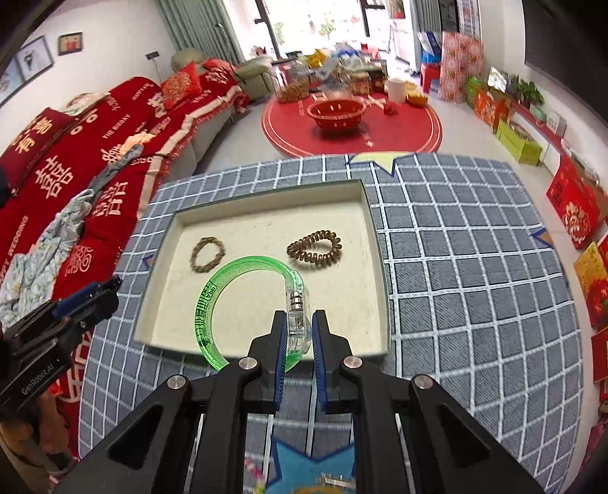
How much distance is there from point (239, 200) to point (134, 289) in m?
0.230

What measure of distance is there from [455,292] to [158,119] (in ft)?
6.960

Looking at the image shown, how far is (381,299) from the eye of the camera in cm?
21.5

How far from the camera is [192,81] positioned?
1.401 meters

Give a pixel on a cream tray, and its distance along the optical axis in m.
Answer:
(262, 209), 0.325 m

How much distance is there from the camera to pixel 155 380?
226mm

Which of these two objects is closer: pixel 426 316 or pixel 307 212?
pixel 426 316

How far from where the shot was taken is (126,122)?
117.3 centimetres

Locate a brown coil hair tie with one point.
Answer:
[314, 248]

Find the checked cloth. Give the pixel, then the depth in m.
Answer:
[456,289], 0.210 m

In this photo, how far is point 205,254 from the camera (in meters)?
0.311

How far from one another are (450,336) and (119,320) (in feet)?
1.498

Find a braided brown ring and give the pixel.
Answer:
[208,254]

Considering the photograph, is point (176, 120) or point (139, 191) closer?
point (139, 191)

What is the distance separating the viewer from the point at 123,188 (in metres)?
0.809

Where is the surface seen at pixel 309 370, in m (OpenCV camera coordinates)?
(0.011, 0.105, 0.206)

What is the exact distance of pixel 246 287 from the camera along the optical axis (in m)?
0.268

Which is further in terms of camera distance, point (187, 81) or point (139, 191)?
point (187, 81)

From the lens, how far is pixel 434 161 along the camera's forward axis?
31.9 cm

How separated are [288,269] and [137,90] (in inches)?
90.51

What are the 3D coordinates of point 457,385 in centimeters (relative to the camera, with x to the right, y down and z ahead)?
(15.2, 11.9, 16.0)

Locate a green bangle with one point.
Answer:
(213, 296)
